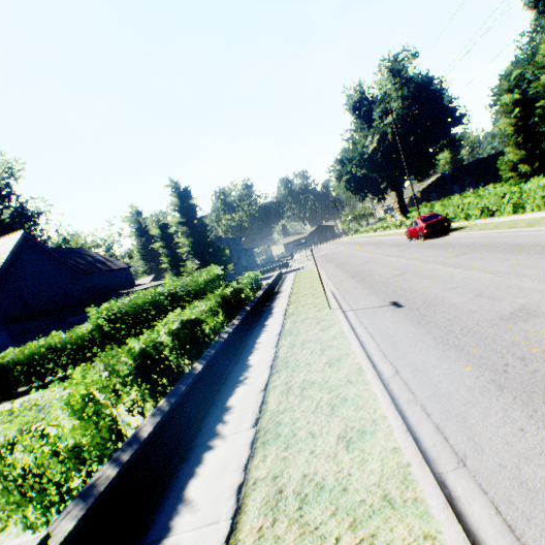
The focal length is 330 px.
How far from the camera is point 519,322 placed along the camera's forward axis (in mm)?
5706

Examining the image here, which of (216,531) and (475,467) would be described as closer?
(475,467)

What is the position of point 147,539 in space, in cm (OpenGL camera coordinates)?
(-138, -296, -357)

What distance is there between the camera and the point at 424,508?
2.70 m

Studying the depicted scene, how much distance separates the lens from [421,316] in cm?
785

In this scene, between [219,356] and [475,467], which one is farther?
[219,356]

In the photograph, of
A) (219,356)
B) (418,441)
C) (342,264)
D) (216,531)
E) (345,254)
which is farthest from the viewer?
(345,254)

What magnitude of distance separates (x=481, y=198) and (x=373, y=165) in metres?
30.0

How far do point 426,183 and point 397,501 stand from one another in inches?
3083

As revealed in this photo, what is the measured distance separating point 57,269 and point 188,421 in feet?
108

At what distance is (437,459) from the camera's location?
131 inches

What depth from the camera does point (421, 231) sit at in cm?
2255

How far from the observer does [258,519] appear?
10.7 feet

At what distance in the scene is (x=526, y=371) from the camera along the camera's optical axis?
4249 millimetres

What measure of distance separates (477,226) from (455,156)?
6939cm

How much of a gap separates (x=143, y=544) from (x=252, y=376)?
13.8ft

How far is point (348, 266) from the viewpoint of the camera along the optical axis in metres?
23.0

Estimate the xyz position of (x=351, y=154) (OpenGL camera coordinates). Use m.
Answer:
(11.97, 17.53, -49.97)

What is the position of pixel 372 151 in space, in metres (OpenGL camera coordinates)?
(14.48, 17.30, -47.89)

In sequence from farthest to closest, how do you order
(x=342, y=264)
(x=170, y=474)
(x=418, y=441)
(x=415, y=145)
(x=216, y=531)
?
1. (x=415, y=145)
2. (x=342, y=264)
3. (x=170, y=474)
4. (x=418, y=441)
5. (x=216, y=531)

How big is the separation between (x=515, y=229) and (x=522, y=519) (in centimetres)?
1557

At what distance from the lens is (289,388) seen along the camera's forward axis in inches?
242

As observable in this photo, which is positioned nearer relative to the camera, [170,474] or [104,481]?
[104,481]
